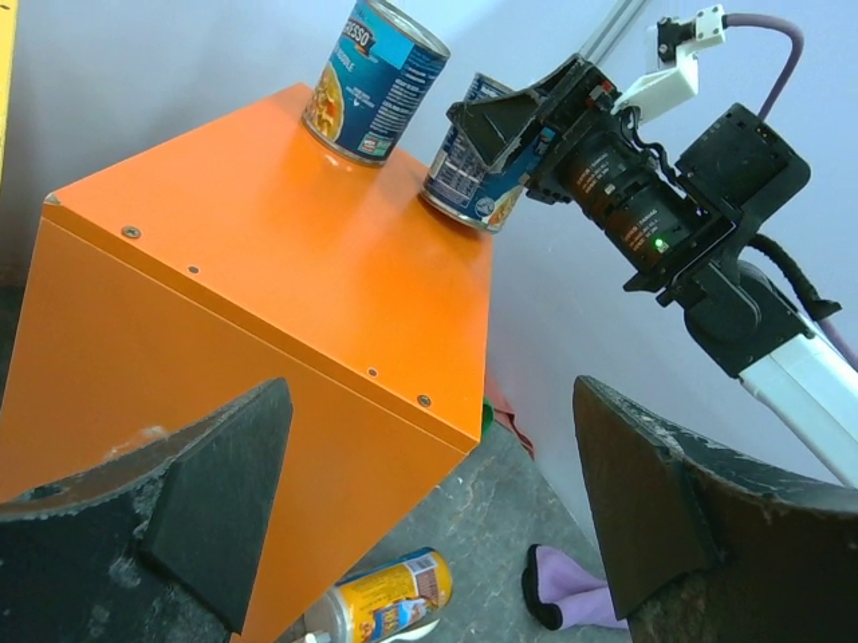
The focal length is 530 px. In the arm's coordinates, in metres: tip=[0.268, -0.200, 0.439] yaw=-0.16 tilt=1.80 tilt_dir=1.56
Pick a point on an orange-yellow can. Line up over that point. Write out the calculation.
Orange-yellow can: pixel (382, 602)
Spot straight below the gripper: (309, 534)
Offset right in the picture ≈ 0.172 m
Offset up in the picture ≈ 0.146 m (as if seen from straight overhead; perspective puts the point's pixel below the landing spot)
Picture right, in the arm's axes = (cos(yaw), sin(yaw)) = (cos(-0.16), sin(-0.16)) = (0.987, -0.159)
Picture up, in the arm's axes = (-sin(yaw), cos(yaw)) = (0.159, 0.987)
Move = offset right × picture right + offset up × picture up = 0.172 × (0.987, -0.159) + 0.146 × (0.159, 0.987) = (0.193, 0.117) m
New position = tip + move = (0.268, -0.200) + (0.193, 0.117) = (0.461, -0.083) m
Length of the move = √(0.193² + 0.117²) = 0.226 m
Lined up before moving (within 0.02 m)? 0.226 ≥ 0.02, so no
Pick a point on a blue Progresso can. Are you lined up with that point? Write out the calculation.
Blue Progresso can: pixel (477, 197)
Spot straight below the gripper: (309, 534)
Offset right in the picture ≈ 0.066 m
Offset up in the picture ≈ 0.309 m
Picture right, in the arm's axes = (cos(yaw), sin(yaw)) = (cos(-0.16), sin(-0.16)) = (0.987, -0.159)
Picture up, in the arm's axes = (-sin(yaw), cos(yaw)) = (0.159, 0.987)
Move = offset right × picture right + offset up × picture up = 0.066 × (0.987, -0.159) + 0.309 × (0.159, 0.987) = (0.114, 0.294) m
New position = tip + move = (0.268, -0.200) + (0.114, 0.294) = (0.382, 0.094) m
Length of the move = √(0.114² + 0.294²) = 0.315 m
Lined up (within 0.02 m)? 0.315 ≥ 0.02, so no
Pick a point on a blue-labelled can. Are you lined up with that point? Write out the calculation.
Blue-labelled can: pixel (385, 63)
Spot straight below the gripper: (309, 534)
Offset right in the picture ≈ -0.050 m (as if seen from straight overhead; perspective puts the point's pixel right of the landing spot)
Offset up in the picture ≈ 0.331 m
Picture right, in the arm's axes = (cos(yaw), sin(yaw)) = (cos(-0.16), sin(-0.16)) = (0.987, -0.159)
Picture up, in the arm's axes = (-sin(yaw), cos(yaw)) = (0.159, 0.987)
Move = offset right × picture right + offset up × picture up = -0.050 × (0.987, -0.159) + 0.331 × (0.159, 0.987) = (0.003, 0.335) m
New position = tip + move = (0.268, -0.200) + (0.003, 0.335) = (0.271, 0.135) m
Length of the move = √(0.003² + 0.335²) = 0.335 m
Lined up (within 0.02 m)? 0.335 ≥ 0.02, so no
